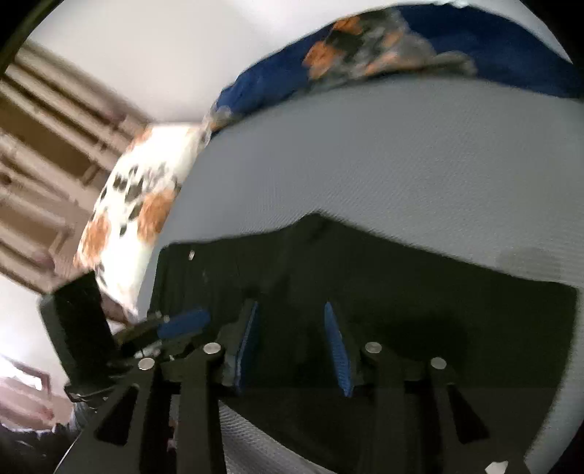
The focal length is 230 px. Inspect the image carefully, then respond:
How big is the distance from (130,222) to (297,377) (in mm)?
623

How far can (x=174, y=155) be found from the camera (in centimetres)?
56.3

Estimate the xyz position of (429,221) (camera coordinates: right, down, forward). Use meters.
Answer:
(0.120, -0.022, 0.168)

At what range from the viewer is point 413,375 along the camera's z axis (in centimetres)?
6.6

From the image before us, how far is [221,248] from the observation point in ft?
0.992

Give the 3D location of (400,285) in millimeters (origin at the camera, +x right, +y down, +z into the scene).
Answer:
(86, 30, 162)

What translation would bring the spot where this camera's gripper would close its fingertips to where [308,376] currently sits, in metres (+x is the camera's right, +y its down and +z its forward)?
(0.014, 0.075, 0.042)

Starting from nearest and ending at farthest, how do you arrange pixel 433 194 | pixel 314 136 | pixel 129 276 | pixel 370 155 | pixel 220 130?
1. pixel 433 194
2. pixel 370 155
3. pixel 314 136
4. pixel 129 276
5. pixel 220 130

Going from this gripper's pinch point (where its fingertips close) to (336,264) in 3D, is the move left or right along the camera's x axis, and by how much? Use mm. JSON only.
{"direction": "right", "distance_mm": 39}

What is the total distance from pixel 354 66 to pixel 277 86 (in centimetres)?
16.7

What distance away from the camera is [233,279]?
0.875 feet

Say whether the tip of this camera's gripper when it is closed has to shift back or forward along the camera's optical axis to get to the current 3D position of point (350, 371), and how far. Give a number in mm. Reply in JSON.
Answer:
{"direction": "back", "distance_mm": 58}

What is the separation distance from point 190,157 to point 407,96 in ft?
1.890

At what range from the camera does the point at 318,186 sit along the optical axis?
0.259 m

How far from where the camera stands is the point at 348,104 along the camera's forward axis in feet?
0.973

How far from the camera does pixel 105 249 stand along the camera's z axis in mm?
517

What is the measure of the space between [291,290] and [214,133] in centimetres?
58.9

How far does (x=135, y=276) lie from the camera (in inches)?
20.06

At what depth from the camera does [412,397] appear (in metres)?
0.062

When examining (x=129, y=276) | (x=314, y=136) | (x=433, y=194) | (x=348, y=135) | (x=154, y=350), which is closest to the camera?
(x=154, y=350)

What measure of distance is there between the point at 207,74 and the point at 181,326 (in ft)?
2.211

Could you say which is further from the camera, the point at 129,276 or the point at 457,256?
the point at 129,276

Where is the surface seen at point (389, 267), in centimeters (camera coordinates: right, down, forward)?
(8.1, 1.7, 17.3)

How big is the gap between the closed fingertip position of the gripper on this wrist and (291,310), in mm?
84

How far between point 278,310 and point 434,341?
146 millimetres

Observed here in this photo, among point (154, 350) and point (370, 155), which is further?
point (370, 155)

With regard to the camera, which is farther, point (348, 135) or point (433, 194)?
point (348, 135)
